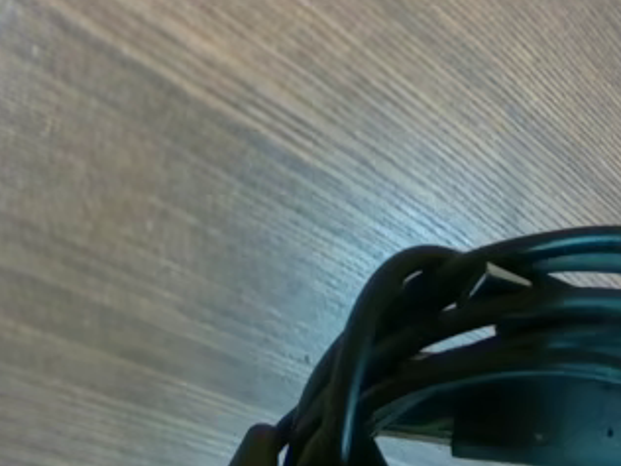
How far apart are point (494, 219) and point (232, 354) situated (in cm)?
10.7

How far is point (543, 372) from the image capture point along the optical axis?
0.305ft

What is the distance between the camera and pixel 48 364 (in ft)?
0.598

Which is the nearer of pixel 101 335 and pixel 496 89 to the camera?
pixel 101 335

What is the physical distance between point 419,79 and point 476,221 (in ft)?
0.192

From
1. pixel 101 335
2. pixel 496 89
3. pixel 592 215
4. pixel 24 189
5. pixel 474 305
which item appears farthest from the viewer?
pixel 592 215

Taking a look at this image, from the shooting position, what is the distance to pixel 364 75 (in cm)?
19.6

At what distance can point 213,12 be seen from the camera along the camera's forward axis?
0.172 metres

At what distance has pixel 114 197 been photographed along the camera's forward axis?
17.6 centimetres

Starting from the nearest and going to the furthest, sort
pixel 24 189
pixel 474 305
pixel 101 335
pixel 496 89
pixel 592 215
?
1. pixel 474 305
2. pixel 24 189
3. pixel 101 335
4. pixel 496 89
5. pixel 592 215

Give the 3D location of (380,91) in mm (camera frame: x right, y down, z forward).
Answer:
(22, -44, 200)

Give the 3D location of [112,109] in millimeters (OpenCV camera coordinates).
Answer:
(-52, -33, 169)

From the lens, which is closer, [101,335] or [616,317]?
[616,317]

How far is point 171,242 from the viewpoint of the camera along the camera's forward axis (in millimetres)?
186

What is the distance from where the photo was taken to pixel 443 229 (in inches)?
8.90

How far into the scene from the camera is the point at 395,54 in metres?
0.198

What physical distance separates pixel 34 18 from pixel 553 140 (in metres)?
0.177

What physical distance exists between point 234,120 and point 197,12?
3.1cm

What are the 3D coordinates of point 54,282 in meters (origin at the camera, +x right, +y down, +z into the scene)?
(-0.071, 0.014, 0.176)

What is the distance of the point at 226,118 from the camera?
182mm

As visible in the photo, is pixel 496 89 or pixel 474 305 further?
pixel 496 89

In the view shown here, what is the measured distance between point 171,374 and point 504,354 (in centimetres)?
13.2
